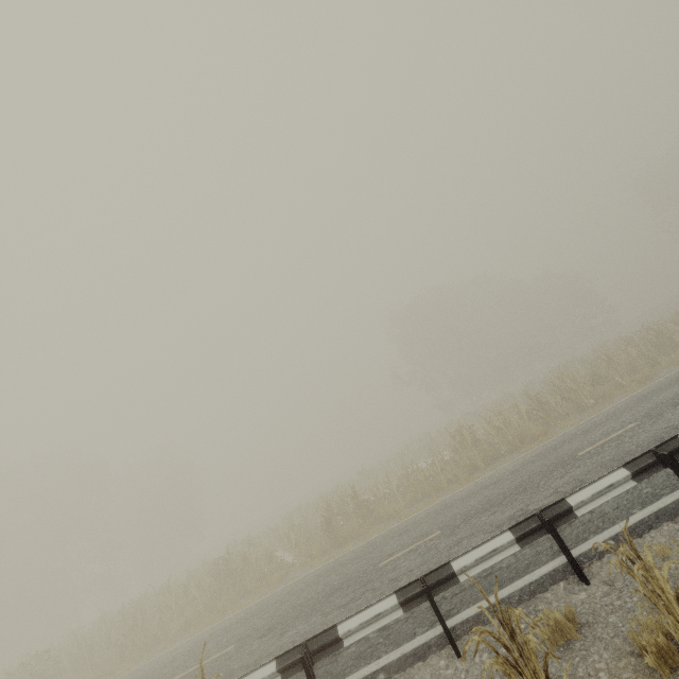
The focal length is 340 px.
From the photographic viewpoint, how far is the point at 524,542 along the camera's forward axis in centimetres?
510

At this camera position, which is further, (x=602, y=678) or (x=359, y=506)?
(x=359, y=506)

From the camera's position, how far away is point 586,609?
4.27 m

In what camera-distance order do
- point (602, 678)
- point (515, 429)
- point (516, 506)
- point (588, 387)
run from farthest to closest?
point (588, 387) > point (515, 429) > point (516, 506) > point (602, 678)

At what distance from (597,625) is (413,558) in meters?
4.51

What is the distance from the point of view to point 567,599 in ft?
15.0

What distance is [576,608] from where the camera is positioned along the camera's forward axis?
4.36m

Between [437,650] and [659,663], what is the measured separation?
277 centimetres

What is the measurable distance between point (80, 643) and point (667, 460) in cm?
2294

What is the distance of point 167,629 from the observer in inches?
592

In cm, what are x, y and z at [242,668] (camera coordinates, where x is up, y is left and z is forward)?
(-680, 200, 701)

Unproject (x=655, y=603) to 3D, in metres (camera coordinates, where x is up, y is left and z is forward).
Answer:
(-2.42, -2.89, 3.11)

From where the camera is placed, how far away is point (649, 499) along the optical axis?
5.50 m

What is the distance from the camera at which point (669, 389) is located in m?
10.2

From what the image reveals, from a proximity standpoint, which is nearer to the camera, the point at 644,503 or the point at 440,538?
the point at 644,503

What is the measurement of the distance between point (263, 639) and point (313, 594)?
62.6 inches

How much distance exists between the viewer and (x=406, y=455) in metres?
29.0

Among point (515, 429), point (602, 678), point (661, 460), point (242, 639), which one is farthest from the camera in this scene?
point (515, 429)

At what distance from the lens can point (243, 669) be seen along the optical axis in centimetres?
695

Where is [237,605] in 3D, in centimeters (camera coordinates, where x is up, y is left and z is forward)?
(-1026, 395, 1311)
